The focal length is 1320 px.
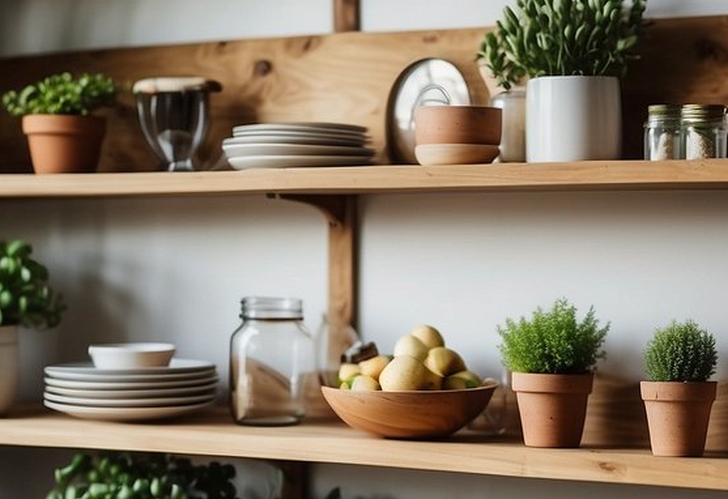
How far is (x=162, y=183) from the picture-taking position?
2.21 m

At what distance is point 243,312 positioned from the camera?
227 cm

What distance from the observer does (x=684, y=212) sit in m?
2.15

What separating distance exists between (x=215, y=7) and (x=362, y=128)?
479 mm

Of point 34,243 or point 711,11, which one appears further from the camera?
point 34,243

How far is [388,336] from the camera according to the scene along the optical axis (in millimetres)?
2355

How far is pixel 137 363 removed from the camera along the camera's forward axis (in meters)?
2.31

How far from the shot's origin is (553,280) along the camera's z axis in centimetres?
223

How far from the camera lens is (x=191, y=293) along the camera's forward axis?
2.52 meters

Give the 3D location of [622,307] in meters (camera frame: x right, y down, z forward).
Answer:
(0.43, 0.10, 2.18)

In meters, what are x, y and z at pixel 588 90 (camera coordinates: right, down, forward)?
(0.34, -0.24, 1.98)

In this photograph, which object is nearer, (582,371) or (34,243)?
(582,371)

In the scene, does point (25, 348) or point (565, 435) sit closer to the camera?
point (565, 435)

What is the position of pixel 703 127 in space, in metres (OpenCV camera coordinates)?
(0.50, -0.18, 1.94)

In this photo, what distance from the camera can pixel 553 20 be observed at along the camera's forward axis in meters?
2.05

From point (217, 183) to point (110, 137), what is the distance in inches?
19.0

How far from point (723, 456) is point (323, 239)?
823mm

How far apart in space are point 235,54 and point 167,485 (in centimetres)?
80

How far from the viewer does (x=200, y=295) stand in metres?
2.51

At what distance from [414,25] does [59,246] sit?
854 mm

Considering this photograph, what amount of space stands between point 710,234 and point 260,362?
784 millimetres
